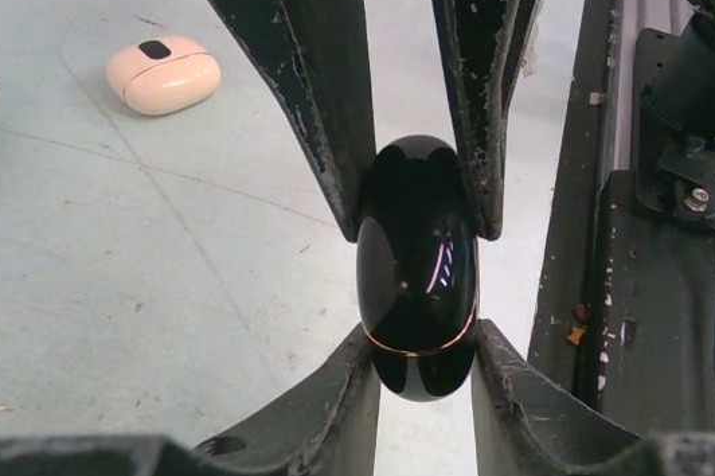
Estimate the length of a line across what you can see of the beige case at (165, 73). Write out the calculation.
True span ≈ 5.3 cm
Edge pixels: (115, 92), (212, 57)
Apparent span = √((212 − 115)² + (92 − 57)²) = 103 px
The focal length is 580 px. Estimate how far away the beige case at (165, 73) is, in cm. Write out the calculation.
Distance from the camera = focal length × true span ÷ apparent span = 580 × 5.3 ÷ 103 = 29.8 cm
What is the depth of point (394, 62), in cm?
37.9
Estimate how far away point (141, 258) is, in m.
0.26
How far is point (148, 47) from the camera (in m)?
0.30
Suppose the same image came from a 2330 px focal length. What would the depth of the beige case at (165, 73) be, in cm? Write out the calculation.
Distance from the camera = focal length × true span ÷ apparent span = 2330 × 5.3 ÷ 103 = 119.9 cm
